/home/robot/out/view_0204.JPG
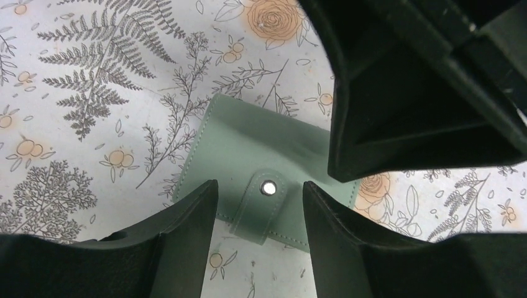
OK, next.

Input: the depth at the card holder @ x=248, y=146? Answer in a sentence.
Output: It's roughly 168 mm from the lens.
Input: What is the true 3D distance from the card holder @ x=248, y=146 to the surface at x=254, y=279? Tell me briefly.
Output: 83 mm
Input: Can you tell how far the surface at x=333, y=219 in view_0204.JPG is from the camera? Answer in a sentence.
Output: The surface at x=333, y=219 in view_0204.JPG sits about 90 mm away.
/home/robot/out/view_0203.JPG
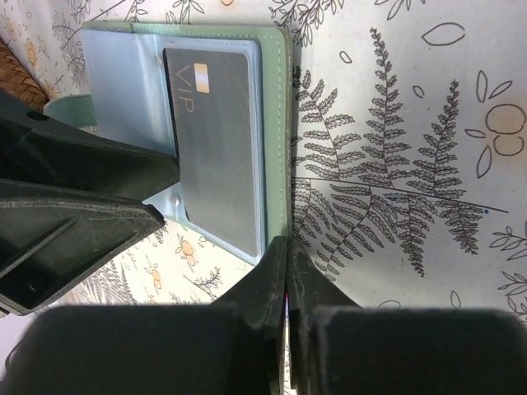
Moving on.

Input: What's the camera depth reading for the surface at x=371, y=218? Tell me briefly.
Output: Somewhere near 121 mm.
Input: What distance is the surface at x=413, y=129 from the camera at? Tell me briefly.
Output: Roughly 101 mm from the viewpoint.
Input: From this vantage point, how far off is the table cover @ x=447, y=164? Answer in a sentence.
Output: I'd say 98 mm.
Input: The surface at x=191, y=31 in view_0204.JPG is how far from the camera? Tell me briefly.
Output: Estimated at 200 mm.
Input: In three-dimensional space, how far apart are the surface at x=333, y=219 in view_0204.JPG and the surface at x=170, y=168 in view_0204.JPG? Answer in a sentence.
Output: It's about 122 mm.
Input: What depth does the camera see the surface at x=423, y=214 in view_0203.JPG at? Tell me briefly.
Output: 107 mm from the camera.
